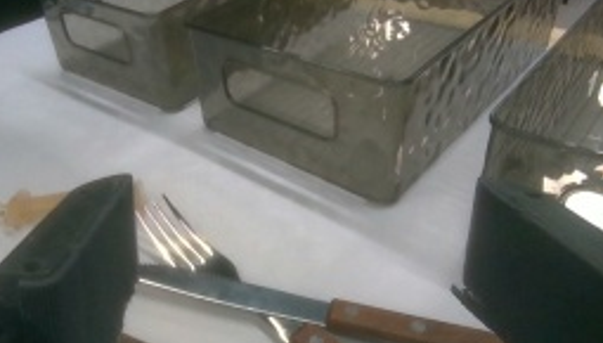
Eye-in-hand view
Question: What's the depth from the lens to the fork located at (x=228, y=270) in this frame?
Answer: About 25.0 centimeters.

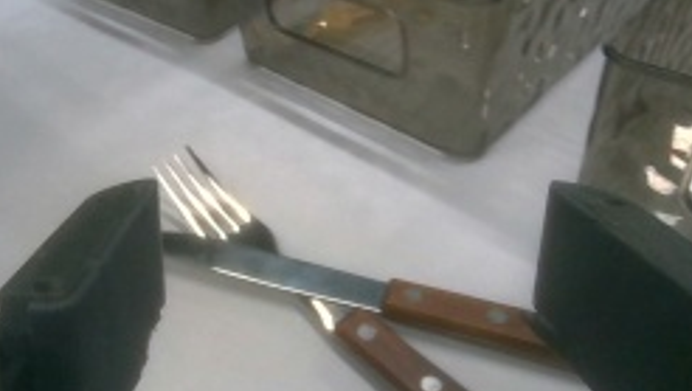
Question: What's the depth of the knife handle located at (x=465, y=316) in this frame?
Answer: About 20.2 centimeters.

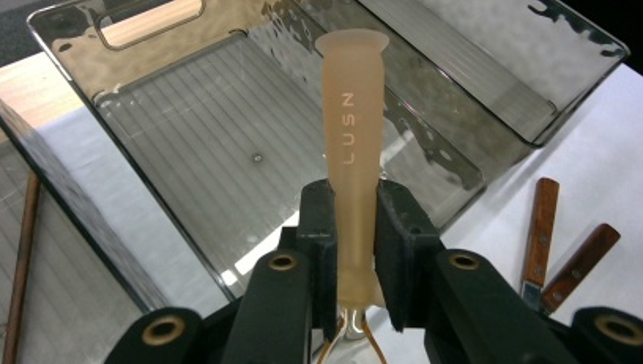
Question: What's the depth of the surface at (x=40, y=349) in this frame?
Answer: About 19.8 centimeters.

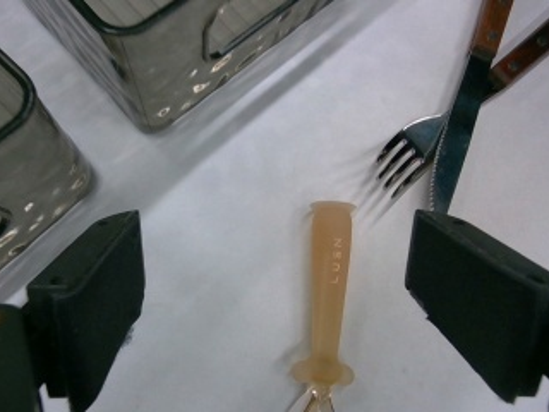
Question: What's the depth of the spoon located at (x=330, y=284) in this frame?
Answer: About 16.4 centimeters.

